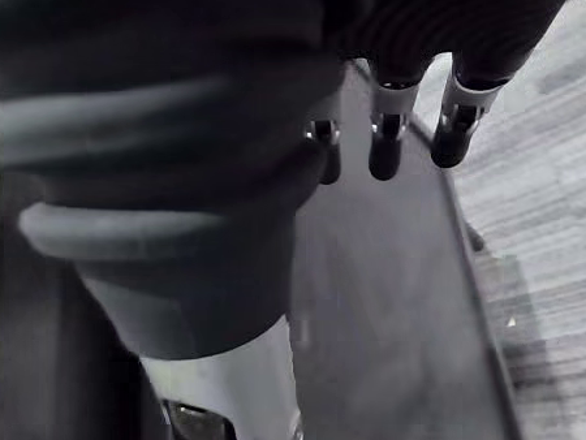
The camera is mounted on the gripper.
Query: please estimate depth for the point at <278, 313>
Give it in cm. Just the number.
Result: 6.4
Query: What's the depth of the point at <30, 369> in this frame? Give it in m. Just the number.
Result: 0.069
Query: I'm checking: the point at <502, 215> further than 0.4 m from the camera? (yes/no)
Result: yes
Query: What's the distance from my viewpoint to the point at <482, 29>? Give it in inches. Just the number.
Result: 3.0
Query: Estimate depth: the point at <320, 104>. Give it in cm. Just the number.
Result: 12.4
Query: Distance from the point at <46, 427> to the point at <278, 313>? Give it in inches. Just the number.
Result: 1.7
